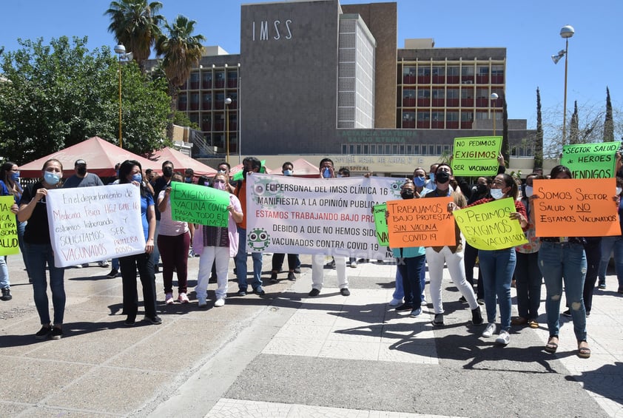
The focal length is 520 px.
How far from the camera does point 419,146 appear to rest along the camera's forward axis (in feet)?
190

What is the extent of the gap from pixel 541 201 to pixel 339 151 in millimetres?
55300

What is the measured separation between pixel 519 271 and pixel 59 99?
22.4m

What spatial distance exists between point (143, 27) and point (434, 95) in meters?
50.6

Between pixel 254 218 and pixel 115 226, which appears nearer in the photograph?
pixel 115 226

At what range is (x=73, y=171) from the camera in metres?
14.5

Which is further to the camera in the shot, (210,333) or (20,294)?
(20,294)

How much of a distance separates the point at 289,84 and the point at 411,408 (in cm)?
6012

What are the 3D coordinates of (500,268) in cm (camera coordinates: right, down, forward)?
(212, 67, 583)

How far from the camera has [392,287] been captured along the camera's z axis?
9.08 m

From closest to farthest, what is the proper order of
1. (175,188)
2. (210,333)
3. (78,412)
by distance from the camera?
(78,412)
(210,333)
(175,188)

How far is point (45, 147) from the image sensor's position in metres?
23.4

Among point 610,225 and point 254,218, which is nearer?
point 610,225

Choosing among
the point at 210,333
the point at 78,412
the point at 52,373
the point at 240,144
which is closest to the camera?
the point at 78,412

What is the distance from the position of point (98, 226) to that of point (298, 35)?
59.1 m

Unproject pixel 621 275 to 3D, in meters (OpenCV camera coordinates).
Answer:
(5.10, 1.10, 8.56)

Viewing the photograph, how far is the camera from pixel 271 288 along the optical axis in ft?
29.1

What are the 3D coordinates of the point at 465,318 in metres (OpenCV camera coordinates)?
(2.05, 1.46, 6.92)

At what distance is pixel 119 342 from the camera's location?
5.68 meters

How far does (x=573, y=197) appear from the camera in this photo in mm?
5430

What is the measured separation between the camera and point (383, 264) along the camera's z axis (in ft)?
38.9

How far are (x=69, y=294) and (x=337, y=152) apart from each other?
5333 centimetres

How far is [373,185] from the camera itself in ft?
25.0
